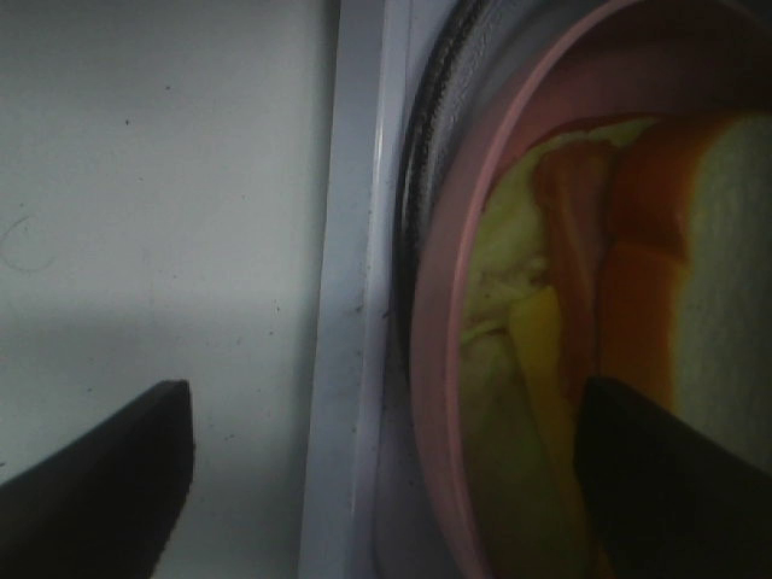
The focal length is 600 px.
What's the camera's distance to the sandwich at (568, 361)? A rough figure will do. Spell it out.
Six inches.
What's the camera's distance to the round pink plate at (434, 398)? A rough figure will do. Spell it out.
Five inches.
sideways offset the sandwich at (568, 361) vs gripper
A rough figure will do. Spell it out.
Two inches right.
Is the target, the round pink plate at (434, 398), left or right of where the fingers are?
Right.
